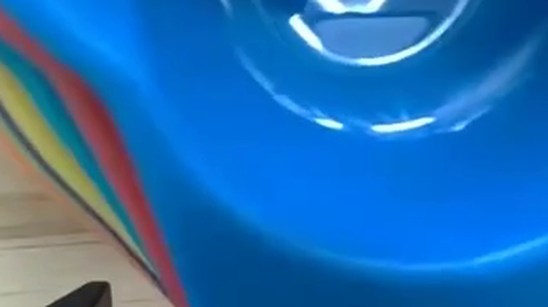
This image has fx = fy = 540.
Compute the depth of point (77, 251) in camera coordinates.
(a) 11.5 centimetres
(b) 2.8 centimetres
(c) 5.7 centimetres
(a)
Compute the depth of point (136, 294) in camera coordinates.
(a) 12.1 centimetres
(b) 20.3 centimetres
(a)
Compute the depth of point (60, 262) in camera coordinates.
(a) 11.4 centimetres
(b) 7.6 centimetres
(a)
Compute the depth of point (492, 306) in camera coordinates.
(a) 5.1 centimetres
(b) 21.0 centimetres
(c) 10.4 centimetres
(a)
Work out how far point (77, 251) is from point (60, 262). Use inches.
0.2 inches
